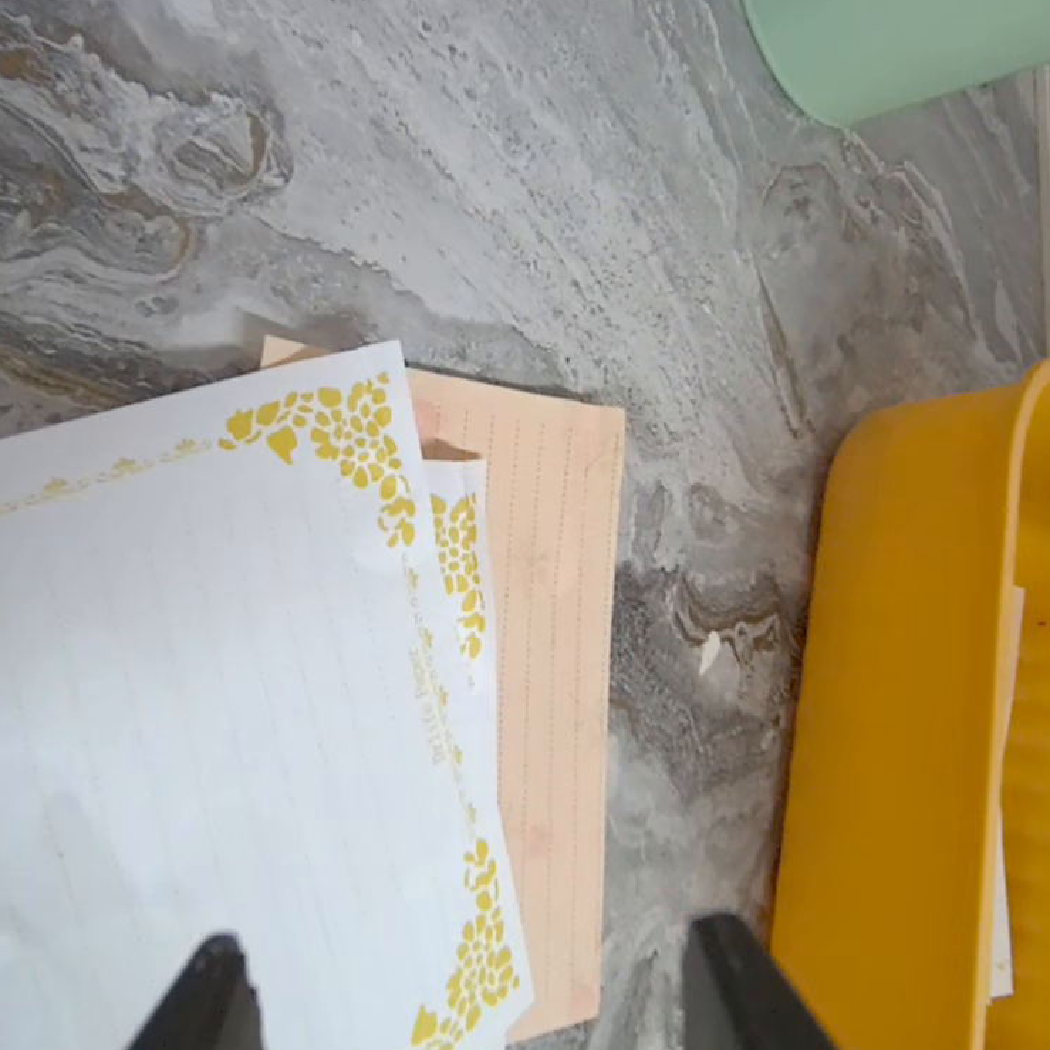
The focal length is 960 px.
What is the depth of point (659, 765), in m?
0.253
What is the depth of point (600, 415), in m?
0.240
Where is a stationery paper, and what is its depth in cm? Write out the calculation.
Location: (549, 444)
Endpoints: (516, 391), (600, 935)
Span in pixels = sqrt((600 - 516)^2 + (935 - 391)^2) = 550 px
Actual span ≈ 12.4 cm
Distance from the camera = focal length * actual span / span in pixels = 960 * 12.4 / 550 = 21.6 cm
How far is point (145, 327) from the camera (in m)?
0.172
